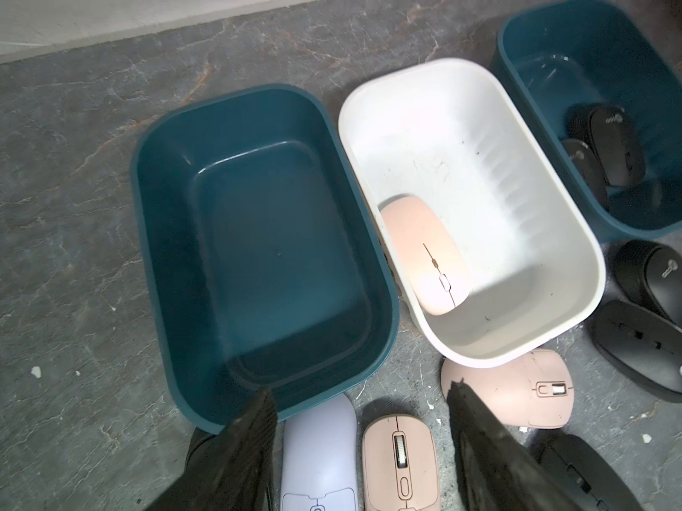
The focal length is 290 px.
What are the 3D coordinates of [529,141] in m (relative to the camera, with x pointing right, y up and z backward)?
(0.165, 0.094, -0.234)

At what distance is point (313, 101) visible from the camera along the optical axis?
0.806 ft

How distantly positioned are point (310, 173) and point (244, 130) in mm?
74

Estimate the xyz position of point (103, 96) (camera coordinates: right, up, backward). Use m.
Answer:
(-0.261, 0.166, -0.333)

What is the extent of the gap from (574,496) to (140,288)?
0.398 m

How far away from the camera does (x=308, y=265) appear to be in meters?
0.278

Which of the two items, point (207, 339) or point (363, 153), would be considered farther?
point (363, 153)

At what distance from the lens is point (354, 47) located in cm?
34.4

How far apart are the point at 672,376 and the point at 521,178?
0.661 feet

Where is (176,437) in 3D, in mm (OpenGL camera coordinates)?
(-134, -140, -254)

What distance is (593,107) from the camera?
28.4 cm

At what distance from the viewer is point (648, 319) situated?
0.788 ft

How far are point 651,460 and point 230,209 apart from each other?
0.440 meters

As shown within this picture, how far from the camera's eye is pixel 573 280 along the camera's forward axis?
232 millimetres

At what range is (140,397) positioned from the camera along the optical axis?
262mm

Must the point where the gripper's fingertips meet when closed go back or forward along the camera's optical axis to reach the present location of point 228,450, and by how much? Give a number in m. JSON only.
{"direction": "back", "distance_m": 0.023}

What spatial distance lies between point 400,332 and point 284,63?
1.036 ft

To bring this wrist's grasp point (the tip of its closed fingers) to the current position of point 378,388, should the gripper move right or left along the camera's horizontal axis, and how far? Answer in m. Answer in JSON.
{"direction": "right", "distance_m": 0.027}

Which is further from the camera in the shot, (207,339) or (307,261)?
(307,261)

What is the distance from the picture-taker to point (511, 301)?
0.266 m

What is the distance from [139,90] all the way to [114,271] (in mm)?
193

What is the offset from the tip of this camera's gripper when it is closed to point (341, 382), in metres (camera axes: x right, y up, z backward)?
(-0.007, -0.033, -0.100)

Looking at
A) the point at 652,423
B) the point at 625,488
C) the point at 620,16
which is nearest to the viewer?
the point at 625,488

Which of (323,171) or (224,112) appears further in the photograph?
(323,171)

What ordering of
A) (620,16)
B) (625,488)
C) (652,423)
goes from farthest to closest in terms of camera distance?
(620,16), (652,423), (625,488)

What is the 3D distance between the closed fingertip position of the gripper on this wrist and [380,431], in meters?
0.157

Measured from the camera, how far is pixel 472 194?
0.956 feet
